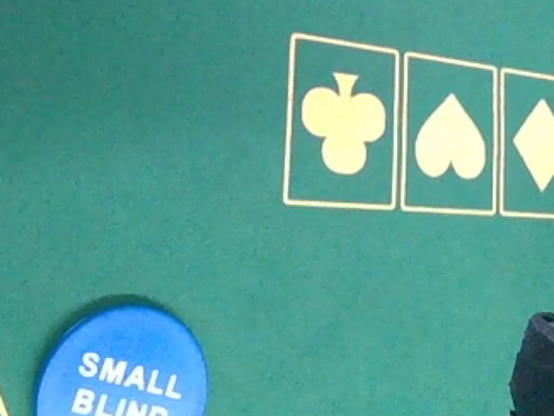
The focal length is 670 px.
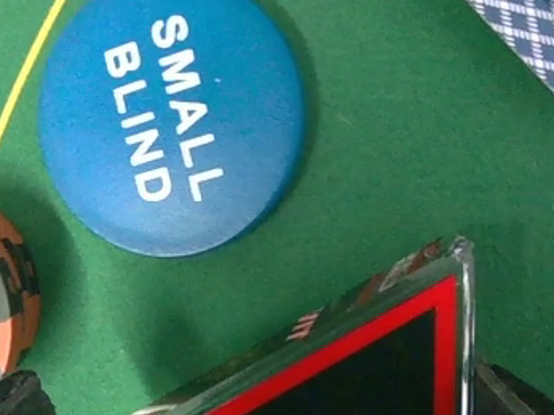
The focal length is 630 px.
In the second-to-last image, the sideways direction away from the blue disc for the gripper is right.
